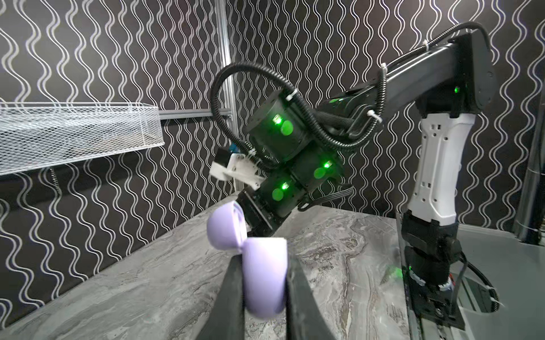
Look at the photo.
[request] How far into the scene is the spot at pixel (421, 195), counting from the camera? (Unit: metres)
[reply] By my estimate, the spot at pixel (421, 195) is 0.376 meters from the camera.
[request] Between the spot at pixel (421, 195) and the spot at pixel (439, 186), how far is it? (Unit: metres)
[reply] A string stretched from the spot at pixel (439, 186) to the spot at pixel (421, 195) would measure 0.034 meters.
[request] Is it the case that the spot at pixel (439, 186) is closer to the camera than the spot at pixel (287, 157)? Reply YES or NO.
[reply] NO
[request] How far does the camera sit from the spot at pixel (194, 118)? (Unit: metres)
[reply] The photo places the spot at pixel (194, 118) at a depth of 0.830 meters.
